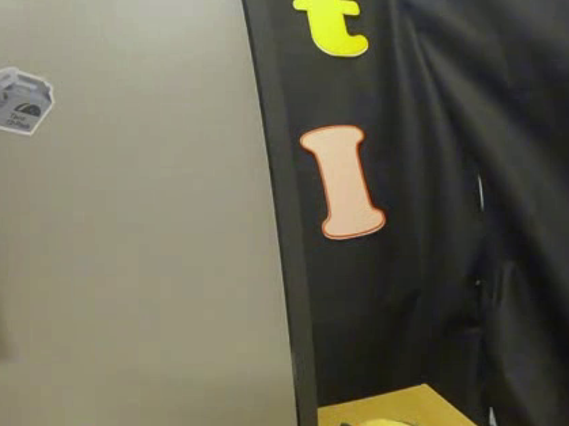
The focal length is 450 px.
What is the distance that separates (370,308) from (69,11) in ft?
3.157

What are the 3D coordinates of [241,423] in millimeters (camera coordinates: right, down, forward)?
(-28, 174, 281)

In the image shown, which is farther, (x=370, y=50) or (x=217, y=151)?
(x=370, y=50)

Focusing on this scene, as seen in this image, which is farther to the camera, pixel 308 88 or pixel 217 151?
pixel 308 88

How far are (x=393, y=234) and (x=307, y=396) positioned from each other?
2.670 ft

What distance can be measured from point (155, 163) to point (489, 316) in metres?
0.970

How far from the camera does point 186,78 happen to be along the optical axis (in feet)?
0.858

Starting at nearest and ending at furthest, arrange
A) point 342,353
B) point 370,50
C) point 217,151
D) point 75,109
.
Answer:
point 75,109 < point 217,151 < point 342,353 < point 370,50

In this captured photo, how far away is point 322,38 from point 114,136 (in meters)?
1.004

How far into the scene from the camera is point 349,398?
98.2 cm

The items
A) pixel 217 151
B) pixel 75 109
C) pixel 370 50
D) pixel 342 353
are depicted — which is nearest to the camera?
pixel 75 109

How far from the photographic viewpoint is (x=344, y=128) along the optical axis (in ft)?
3.477

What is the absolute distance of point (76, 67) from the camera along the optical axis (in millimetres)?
227

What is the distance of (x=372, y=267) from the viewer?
3.400ft

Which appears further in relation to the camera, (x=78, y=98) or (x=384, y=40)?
(x=384, y=40)

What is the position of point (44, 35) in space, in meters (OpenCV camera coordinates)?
(-0.139, -0.127, 0.214)

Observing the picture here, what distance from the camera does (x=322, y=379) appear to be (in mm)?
955

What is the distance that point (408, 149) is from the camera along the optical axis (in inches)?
43.56

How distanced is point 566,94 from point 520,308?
546 millimetres

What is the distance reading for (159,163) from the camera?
0.836 feet

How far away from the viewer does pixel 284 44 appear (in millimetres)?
1040

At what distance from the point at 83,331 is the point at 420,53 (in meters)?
1.206

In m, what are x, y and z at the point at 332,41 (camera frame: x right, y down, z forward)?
(0.142, -0.534, 1.104)
